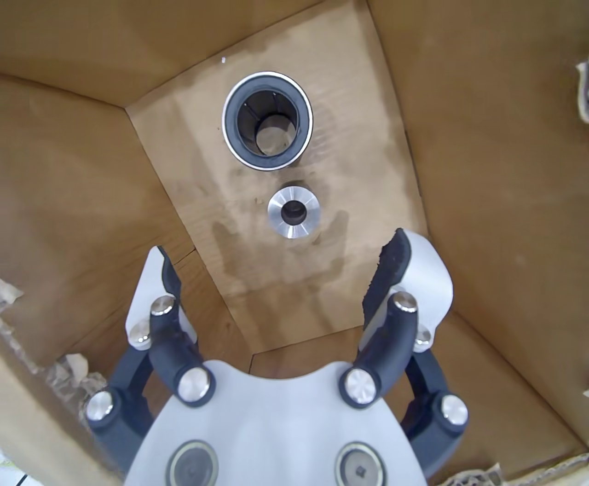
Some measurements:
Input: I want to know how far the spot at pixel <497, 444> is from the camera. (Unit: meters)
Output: 0.102m.
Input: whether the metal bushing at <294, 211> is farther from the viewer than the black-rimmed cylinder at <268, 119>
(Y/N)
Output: N.
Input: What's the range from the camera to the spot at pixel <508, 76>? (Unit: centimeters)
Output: 7.8cm.
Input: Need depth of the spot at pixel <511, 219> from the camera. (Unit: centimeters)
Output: 10.3cm.
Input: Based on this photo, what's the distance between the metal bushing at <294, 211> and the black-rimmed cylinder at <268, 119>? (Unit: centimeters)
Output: 8.5cm.
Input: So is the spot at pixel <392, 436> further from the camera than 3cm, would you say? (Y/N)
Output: Y.
